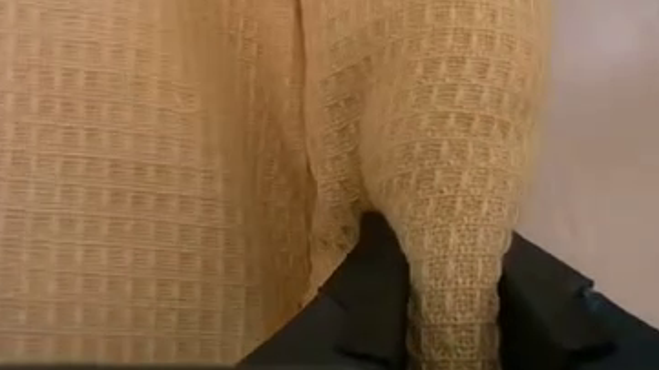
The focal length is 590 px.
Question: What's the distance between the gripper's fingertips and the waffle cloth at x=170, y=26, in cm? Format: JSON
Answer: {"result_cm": 6.8}

